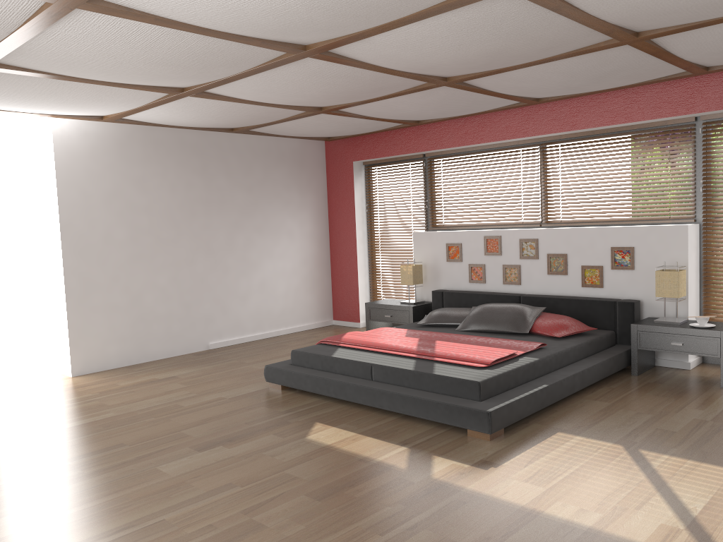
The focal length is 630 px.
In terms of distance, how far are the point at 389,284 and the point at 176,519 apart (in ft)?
16.9

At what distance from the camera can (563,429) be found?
12.7ft

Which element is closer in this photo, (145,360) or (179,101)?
(179,101)

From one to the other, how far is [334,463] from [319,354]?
59.8 inches

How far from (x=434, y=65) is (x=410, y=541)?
2881 millimetres

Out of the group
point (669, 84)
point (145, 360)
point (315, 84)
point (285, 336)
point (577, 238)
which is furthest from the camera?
point (285, 336)

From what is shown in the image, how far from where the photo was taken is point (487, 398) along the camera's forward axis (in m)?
3.97

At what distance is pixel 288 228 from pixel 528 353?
3.94 meters

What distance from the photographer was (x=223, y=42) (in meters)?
3.48

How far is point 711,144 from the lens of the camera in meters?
5.19

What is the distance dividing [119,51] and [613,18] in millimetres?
2690

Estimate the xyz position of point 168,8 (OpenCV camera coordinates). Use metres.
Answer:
(-0.90, -1.22, 2.91)

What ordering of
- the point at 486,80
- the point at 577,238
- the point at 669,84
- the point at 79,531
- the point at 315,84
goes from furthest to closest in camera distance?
the point at 577,238 > the point at 669,84 > the point at 486,80 > the point at 315,84 > the point at 79,531

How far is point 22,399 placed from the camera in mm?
5156

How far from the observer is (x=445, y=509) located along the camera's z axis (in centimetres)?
288

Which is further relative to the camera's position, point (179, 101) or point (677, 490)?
point (179, 101)

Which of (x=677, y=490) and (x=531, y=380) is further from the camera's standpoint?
(x=531, y=380)

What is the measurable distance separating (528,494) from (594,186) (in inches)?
147

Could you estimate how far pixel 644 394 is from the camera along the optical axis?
456 cm

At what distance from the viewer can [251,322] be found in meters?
7.38

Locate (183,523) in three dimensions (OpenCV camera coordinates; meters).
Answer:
(-0.81, 1.15, 2.86)

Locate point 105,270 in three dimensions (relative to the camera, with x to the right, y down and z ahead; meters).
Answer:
(-2.50, 0.00, 6.11)

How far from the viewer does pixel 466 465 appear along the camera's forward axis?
3.38 m
